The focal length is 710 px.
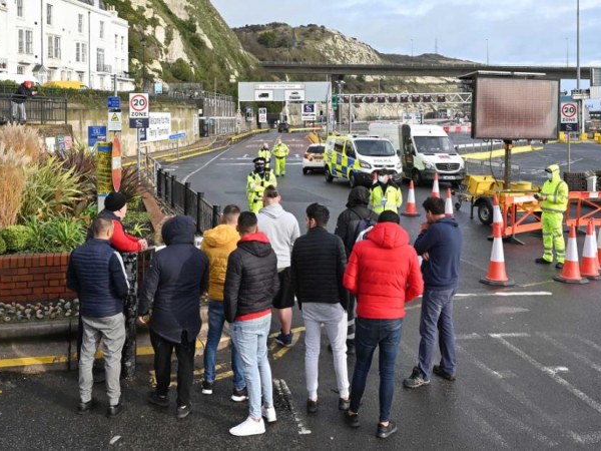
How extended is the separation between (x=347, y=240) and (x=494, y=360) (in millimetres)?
1984

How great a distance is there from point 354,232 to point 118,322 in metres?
2.69

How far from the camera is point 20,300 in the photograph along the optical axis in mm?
8051

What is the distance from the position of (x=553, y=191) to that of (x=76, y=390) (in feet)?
29.2

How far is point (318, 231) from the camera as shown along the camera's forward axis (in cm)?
603

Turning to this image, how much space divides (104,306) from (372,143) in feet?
72.2

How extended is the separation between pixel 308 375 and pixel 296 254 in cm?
103

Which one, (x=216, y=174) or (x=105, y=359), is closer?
(x=105, y=359)

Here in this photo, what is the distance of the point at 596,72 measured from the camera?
40606 mm

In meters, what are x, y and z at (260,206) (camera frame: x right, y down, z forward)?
(-0.81, -0.38, 14.39)

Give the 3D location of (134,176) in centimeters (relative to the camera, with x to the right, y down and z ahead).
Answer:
(-334, -98, 1428)

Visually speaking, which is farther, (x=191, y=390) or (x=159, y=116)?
(x=159, y=116)

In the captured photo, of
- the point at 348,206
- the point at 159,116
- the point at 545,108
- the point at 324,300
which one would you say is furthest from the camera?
the point at 159,116

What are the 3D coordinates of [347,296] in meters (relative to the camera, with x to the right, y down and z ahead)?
(0.39, 0.59, 5.90)

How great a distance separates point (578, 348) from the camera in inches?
305

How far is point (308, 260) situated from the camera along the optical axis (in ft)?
19.5

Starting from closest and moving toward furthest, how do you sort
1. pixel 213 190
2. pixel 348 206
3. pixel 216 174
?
pixel 348 206
pixel 213 190
pixel 216 174

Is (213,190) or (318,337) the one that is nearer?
(318,337)

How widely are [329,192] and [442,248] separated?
59.2ft

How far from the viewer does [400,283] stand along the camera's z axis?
5513 millimetres

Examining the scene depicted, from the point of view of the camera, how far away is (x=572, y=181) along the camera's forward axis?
842 inches

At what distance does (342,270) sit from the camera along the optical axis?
19.2 feet

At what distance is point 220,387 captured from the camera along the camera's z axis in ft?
21.6
